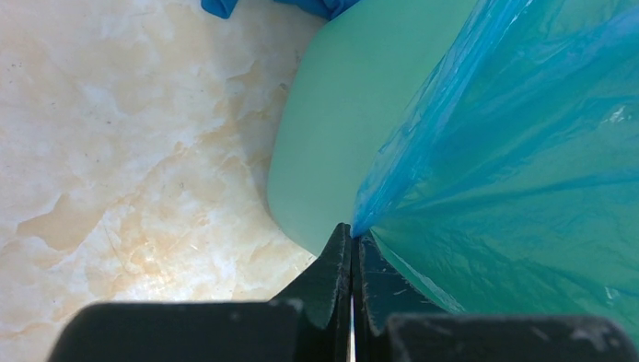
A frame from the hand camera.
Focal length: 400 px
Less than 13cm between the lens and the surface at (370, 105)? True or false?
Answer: False.
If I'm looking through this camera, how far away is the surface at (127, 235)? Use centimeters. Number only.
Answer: 26.1
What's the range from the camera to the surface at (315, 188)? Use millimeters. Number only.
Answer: 236
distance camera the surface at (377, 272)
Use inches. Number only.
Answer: 4.0
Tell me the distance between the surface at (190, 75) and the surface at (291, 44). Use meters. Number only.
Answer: 0.079
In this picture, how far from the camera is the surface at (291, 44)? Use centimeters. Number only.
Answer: 30.3
